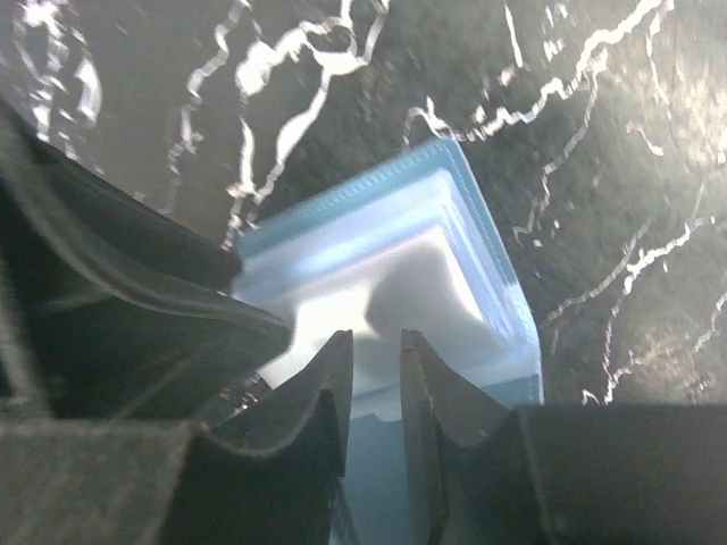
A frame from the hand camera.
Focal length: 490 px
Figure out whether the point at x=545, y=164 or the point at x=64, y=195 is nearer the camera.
the point at x=64, y=195
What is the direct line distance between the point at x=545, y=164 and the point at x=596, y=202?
2.1 centimeters
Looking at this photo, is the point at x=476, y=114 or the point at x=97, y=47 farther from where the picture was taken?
the point at x=97, y=47
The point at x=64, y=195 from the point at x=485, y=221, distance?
13.0 centimeters
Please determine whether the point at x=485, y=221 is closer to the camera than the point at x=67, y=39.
yes
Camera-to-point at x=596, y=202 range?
16.0 centimeters
